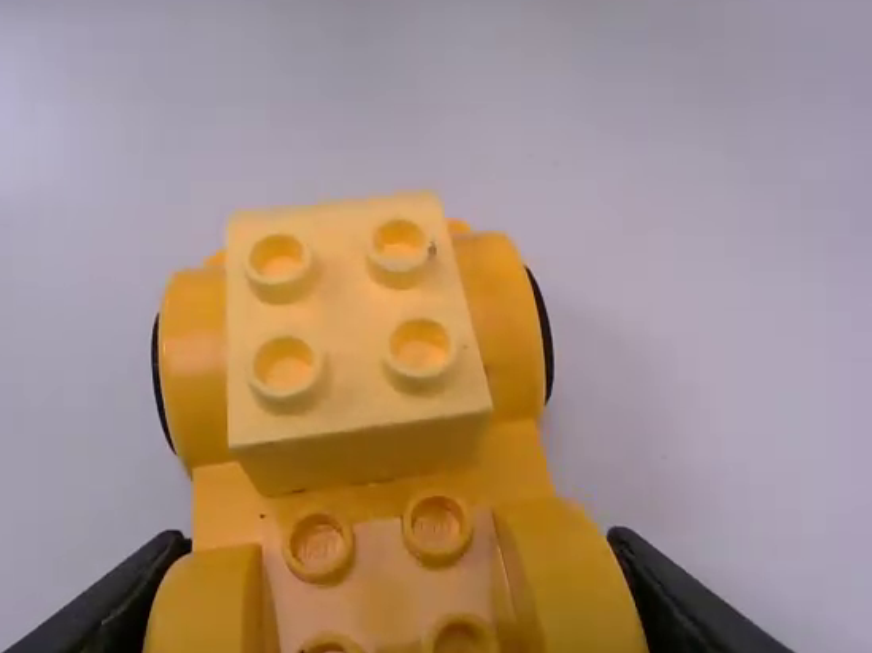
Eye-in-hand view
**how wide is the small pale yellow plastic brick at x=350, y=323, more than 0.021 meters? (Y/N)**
Y

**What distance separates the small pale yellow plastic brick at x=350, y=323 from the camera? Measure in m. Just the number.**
0.081

